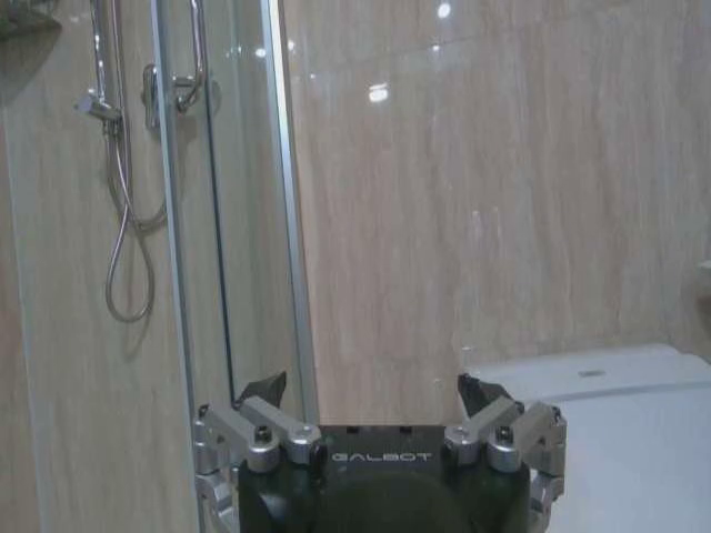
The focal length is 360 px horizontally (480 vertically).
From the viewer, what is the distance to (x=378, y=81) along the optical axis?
3.147 ft

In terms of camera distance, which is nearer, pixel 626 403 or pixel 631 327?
pixel 626 403

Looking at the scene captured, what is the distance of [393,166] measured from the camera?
95.1cm

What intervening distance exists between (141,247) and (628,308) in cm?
126.8

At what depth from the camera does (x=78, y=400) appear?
3.483 feet

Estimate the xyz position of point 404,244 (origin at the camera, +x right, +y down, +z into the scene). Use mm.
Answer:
(124, -53, 937)

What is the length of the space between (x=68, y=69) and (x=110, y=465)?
0.898 m

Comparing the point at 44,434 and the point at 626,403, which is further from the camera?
the point at 44,434

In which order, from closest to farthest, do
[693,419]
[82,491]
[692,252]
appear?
[693,419] → [692,252] → [82,491]

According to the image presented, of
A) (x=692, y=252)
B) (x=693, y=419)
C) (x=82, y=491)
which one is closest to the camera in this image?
(x=693, y=419)

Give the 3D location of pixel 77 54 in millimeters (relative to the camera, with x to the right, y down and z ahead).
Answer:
(-844, -494, 1094)

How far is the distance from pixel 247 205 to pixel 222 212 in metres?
0.149

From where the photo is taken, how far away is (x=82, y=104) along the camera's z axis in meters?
0.927

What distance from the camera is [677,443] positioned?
47.9 cm

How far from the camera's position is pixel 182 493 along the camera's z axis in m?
0.986

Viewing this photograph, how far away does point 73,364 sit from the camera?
1067 millimetres

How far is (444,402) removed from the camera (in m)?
0.891

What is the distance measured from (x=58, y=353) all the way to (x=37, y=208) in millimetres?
341

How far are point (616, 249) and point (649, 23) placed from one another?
0.413 m

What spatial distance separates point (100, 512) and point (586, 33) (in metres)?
1.618

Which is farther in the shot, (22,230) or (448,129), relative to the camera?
(22,230)

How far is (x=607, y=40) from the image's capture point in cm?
86.6

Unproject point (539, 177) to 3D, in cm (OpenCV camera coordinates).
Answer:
(44.9, -17.5, 88.3)
